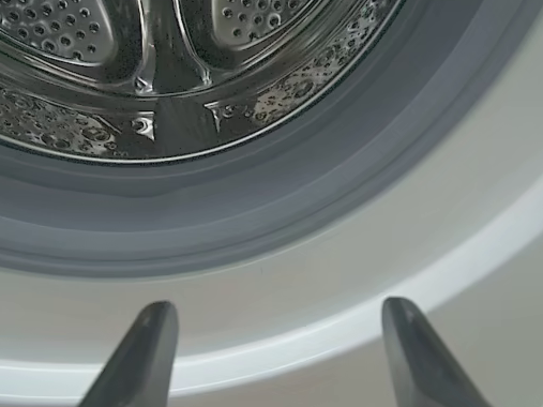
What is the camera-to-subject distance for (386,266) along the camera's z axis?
0.794 ft

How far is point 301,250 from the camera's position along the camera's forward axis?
0.759 feet

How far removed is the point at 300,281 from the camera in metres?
0.24

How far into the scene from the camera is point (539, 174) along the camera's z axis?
0.23 meters

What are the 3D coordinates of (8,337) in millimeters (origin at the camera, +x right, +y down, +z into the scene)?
(-121, 62, 235)

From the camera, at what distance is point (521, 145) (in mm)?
218

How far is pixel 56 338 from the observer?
0.24m

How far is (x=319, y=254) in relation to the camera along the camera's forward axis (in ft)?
0.76

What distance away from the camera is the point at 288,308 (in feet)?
0.82

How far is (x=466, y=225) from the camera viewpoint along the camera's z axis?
0.24 m
